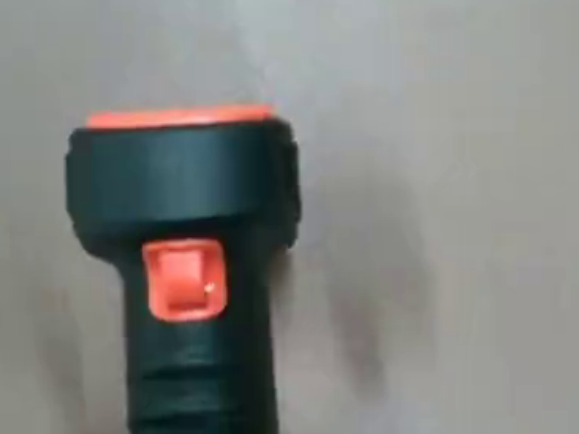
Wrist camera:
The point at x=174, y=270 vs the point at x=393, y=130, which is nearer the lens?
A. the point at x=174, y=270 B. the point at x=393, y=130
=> A
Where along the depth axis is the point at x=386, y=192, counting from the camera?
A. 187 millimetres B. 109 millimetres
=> A
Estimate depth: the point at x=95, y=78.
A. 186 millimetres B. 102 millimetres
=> A
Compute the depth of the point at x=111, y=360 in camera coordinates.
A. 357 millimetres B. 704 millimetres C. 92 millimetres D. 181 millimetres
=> D
